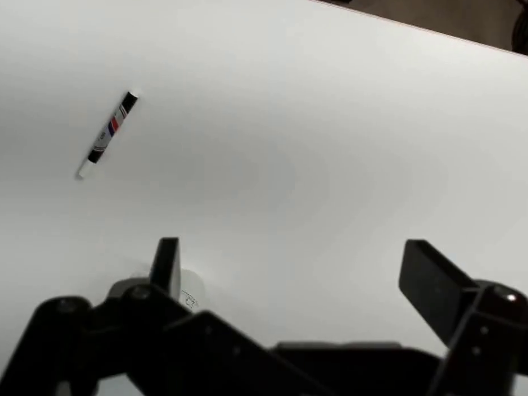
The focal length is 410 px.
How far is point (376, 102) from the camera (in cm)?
53.5
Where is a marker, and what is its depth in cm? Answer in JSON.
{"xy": [112, 127], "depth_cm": 58.1}
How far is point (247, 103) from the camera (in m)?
0.55
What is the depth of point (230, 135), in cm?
56.9
